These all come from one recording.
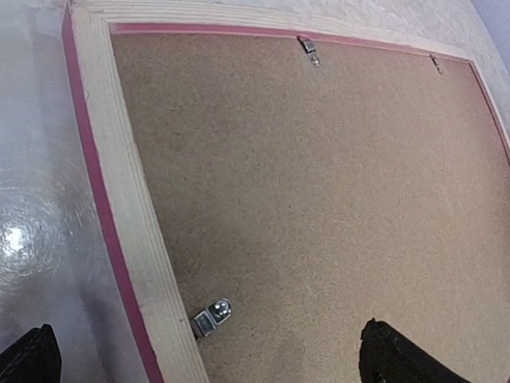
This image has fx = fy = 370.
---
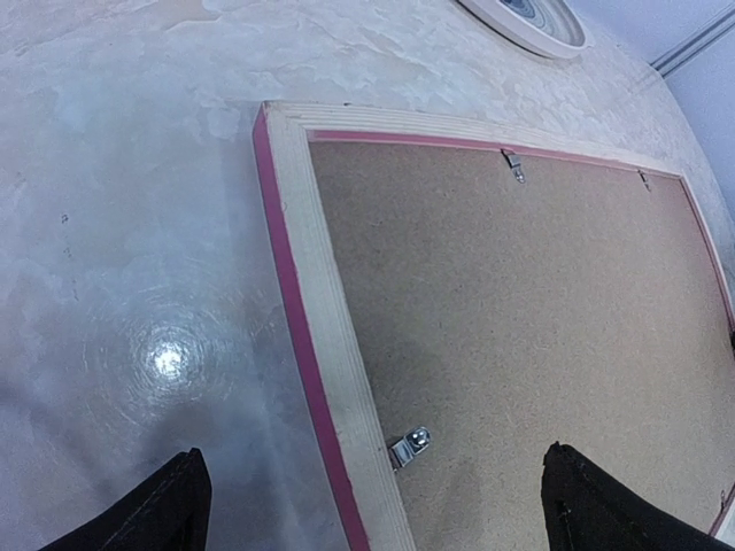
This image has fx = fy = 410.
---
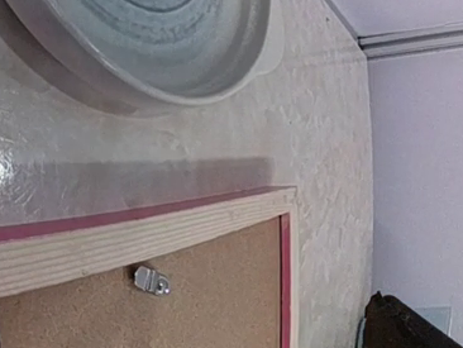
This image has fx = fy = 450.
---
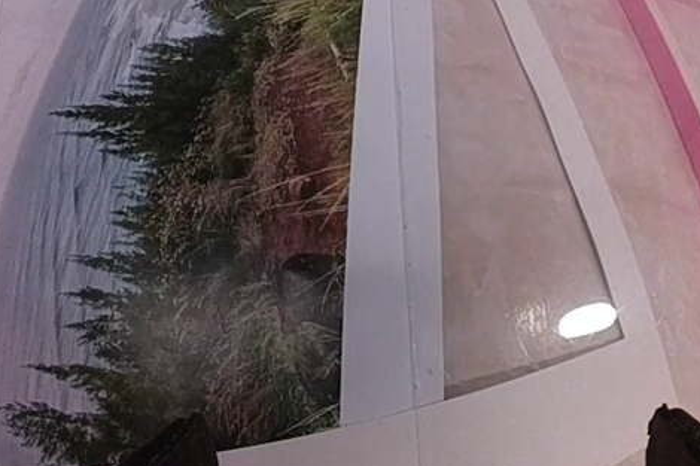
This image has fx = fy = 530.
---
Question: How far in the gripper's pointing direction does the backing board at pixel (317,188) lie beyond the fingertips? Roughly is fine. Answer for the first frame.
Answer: 3 inches.

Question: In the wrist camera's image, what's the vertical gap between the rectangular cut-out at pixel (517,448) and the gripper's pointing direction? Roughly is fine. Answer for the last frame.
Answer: Roughly 3 inches down.

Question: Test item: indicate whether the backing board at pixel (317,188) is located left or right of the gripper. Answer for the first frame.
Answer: Right, I think.

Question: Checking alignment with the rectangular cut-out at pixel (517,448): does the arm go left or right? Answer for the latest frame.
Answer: Right!

